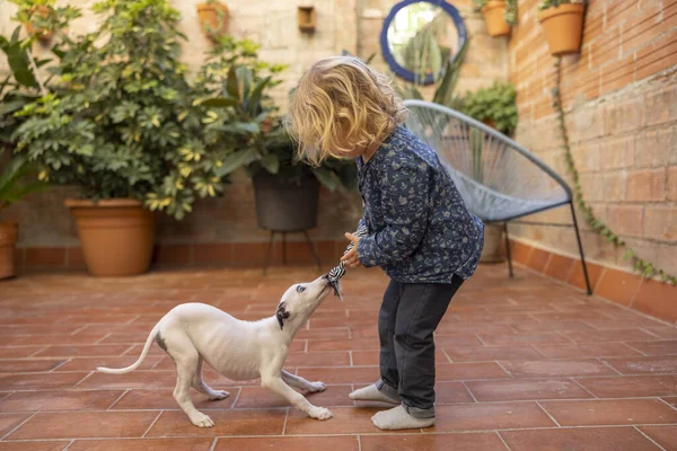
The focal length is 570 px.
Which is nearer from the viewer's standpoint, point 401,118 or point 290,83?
point 401,118

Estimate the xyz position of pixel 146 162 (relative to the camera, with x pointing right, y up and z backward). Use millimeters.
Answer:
(-1321, 430, -3898)

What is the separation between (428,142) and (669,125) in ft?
3.71

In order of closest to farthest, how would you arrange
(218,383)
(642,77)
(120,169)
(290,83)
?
1. (218,383)
2. (642,77)
3. (120,169)
4. (290,83)

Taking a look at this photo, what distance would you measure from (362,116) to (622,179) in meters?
1.96

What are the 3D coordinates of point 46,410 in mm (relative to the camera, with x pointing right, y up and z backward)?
(-836, -532, -1628)

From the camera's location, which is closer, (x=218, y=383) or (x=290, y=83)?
(x=218, y=383)

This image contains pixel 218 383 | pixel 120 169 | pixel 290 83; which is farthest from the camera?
pixel 290 83

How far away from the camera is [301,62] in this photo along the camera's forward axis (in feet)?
14.5

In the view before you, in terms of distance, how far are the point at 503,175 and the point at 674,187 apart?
3.37ft

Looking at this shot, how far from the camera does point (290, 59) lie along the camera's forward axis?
442 centimetres

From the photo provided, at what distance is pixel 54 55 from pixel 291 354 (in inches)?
135

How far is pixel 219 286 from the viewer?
349 cm

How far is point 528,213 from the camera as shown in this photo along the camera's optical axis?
296 centimetres

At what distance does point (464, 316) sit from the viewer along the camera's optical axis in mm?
2664

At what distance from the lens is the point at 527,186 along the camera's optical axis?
320cm

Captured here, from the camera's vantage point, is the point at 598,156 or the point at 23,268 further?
the point at 23,268

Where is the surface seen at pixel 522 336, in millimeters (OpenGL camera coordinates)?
(749, -451, -2307)

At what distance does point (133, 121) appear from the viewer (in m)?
3.84

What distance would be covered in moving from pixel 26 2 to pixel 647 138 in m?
3.88

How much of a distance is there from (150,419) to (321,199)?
311 centimetres

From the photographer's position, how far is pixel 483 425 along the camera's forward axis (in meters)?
1.50

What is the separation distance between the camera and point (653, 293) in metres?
2.55
